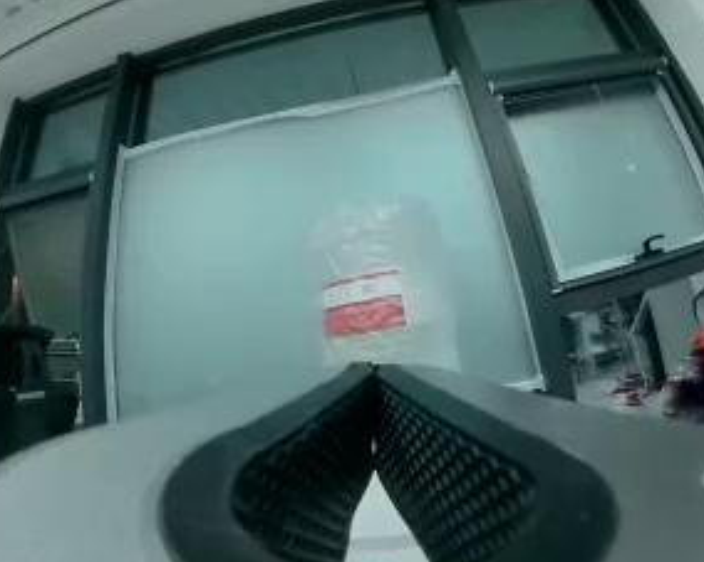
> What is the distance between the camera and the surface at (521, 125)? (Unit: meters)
1.285 meters
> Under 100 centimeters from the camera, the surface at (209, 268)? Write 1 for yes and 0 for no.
0
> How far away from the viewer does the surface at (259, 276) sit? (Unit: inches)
55.1 inches
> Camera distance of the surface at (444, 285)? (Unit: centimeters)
70.5 centimeters
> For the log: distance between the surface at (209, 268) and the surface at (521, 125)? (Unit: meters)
1.356 meters
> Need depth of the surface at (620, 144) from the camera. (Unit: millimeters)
1209 millimeters
